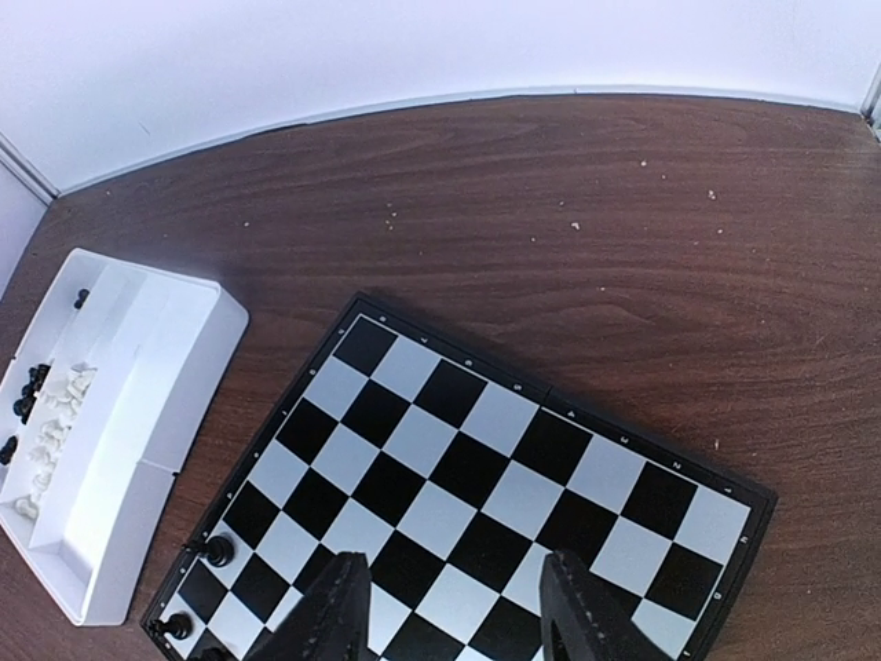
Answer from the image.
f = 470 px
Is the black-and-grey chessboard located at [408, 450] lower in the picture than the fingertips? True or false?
false
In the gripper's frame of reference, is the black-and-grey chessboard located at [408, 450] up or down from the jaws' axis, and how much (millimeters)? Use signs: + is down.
75
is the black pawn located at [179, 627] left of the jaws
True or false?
true
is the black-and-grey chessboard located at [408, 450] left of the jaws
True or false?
true
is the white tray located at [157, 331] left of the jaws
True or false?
true
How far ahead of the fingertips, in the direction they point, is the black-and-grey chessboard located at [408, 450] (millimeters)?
138
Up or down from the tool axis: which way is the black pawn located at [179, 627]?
down
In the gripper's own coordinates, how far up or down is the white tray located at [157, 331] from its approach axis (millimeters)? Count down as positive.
56
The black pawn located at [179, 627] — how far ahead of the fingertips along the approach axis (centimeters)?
5.7
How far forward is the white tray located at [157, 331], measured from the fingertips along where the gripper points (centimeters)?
25.5
